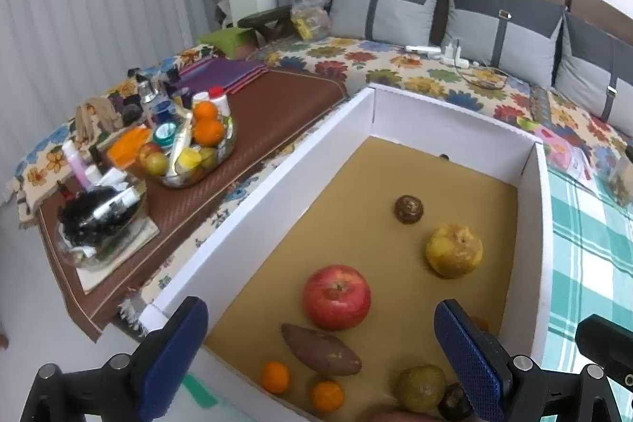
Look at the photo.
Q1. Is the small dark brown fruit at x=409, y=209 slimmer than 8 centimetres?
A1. yes

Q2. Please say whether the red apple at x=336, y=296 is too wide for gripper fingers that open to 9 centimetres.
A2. no

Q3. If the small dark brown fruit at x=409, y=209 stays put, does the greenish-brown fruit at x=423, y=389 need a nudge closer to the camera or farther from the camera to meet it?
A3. farther

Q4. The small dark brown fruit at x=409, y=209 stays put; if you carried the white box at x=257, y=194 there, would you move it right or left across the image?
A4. right

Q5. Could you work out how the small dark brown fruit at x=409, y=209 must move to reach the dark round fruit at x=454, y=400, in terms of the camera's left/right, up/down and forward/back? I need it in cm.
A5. 0.8 centimetres to the right, 18.6 centimetres down, 15.8 centimetres back

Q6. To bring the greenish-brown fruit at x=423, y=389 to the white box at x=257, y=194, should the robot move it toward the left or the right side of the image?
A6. left

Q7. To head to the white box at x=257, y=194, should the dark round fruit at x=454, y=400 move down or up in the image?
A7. up

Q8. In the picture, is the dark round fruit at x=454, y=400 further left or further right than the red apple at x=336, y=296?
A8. right

